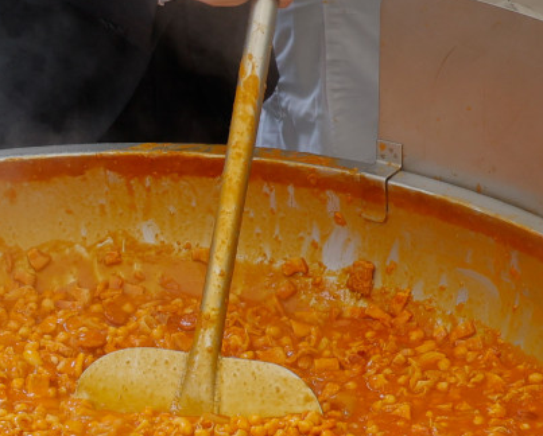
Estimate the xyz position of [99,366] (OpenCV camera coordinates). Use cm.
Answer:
(-30, 26, 188)

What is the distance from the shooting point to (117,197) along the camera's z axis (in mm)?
2158

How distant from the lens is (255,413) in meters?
1.84

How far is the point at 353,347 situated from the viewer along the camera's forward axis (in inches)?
80.0

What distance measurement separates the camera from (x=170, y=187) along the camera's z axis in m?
2.15

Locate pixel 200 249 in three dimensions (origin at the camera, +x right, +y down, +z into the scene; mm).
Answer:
(-146, 64, 2196)

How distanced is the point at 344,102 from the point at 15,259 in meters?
1.25

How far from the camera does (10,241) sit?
7.11 feet

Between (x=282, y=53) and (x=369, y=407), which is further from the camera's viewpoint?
(x=282, y=53)

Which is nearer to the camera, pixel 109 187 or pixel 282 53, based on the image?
pixel 109 187

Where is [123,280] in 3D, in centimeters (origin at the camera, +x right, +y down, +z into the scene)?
(-30, 13, 220)

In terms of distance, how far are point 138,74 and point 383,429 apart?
3.42 ft

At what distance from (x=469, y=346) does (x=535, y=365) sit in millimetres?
120

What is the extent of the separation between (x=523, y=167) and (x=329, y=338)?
48 cm

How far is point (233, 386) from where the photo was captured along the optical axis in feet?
6.06

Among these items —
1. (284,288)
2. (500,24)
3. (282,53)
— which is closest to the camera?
(500,24)

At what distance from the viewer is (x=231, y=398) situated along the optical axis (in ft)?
6.03

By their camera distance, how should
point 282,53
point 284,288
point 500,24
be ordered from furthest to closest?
point 282,53 → point 284,288 → point 500,24

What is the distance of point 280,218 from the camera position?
7.04ft

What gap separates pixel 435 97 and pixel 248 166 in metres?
0.40

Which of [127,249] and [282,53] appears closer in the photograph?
[127,249]

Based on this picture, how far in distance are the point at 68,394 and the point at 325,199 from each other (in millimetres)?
612

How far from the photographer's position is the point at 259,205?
2.15m
